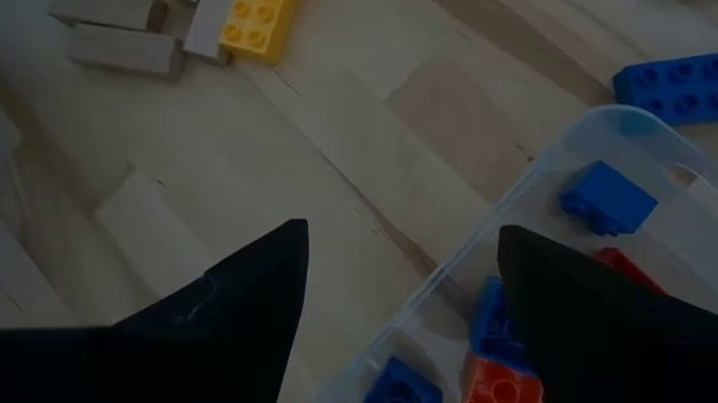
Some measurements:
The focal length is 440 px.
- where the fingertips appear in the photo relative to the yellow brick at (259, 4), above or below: Below
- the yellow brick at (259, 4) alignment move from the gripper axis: Left by 3 inches and up by 2 inches
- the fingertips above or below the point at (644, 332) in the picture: Above
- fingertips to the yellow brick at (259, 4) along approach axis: 7 inches
